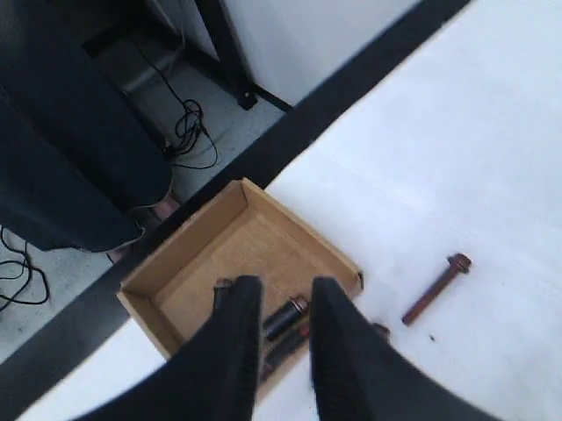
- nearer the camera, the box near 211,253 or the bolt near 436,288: The bolt
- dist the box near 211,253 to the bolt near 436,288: 21 centimetres
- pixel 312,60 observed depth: 114 centimetres
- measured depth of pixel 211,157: 147 centimetres
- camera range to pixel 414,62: 50 centimetres
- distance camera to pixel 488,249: 36 centimetres
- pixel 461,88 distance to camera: 46 centimetres
